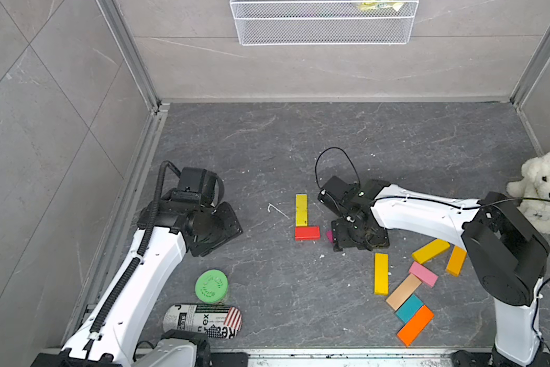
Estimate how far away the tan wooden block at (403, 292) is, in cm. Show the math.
Actual size ≈ 9.1 cm
Edges: (390, 307), (416, 276)
Size in pixels = sqrt((416 - 390)^2 + (307 - 276)^2) = 40 px
Focal length ≈ 380 px
Distance from the camera = focal length * actual size / size in pixels = 380 * 9.1 / 40 = 86.5 cm
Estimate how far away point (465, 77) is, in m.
1.211
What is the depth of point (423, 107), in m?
1.217
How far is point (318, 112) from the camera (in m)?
1.204
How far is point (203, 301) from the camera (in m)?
0.802
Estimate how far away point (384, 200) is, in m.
0.630
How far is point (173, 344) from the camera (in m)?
0.629
